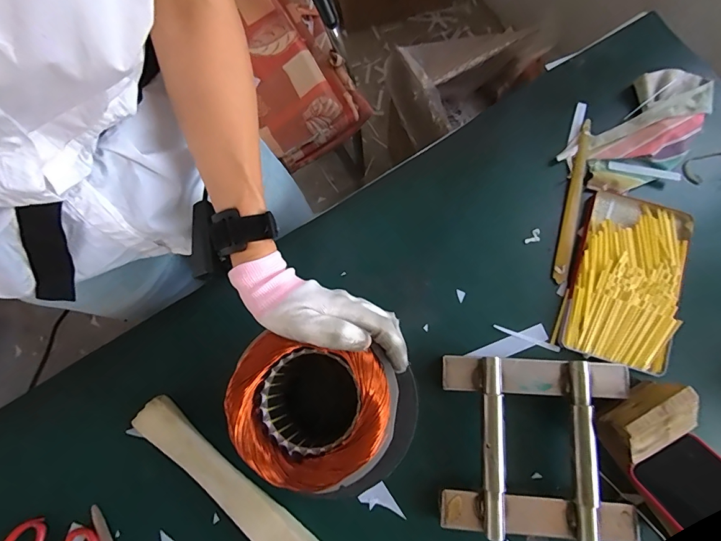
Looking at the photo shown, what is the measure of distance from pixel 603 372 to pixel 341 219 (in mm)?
346

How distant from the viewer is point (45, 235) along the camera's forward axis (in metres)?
0.312

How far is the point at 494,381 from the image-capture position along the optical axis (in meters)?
0.412

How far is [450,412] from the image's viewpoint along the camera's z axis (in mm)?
451

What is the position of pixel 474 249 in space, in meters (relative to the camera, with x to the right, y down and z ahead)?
(0.142, -0.026, 0.497)

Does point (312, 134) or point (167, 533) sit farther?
point (312, 134)

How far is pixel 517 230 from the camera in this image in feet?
1.631

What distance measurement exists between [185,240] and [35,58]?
0.203m

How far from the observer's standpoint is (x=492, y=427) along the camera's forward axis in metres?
0.403

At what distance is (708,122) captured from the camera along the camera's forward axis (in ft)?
1.717

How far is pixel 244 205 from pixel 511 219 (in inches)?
13.36

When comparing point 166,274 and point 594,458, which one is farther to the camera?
point 166,274

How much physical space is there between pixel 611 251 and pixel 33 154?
553 millimetres

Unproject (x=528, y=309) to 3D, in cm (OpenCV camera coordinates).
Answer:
(20.0, 4.6, 47.2)

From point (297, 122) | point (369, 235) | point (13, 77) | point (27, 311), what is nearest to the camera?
point (13, 77)

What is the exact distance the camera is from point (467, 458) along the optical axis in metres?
0.436

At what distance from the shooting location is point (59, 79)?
0.200 meters

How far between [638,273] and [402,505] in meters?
0.377

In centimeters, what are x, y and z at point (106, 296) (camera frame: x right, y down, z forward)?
(-32.0, 3.3, 48.4)

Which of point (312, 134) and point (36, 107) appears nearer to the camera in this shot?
point (36, 107)

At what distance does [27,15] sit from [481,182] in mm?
456

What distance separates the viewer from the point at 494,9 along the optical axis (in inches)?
53.19

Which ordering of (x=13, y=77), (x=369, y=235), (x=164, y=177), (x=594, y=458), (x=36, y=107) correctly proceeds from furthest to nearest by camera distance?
(x=369, y=235) → (x=594, y=458) → (x=164, y=177) → (x=36, y=107) → (x=13, y=77)
